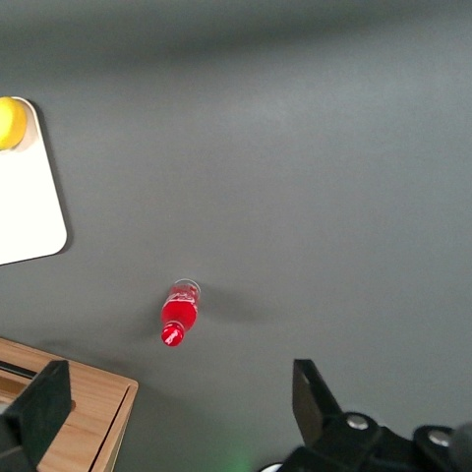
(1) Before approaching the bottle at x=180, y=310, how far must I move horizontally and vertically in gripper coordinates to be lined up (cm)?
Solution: Left by 2.2 centimetres, then down by 10.3 centimetres.
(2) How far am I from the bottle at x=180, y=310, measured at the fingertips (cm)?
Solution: 39.7 centimetres.
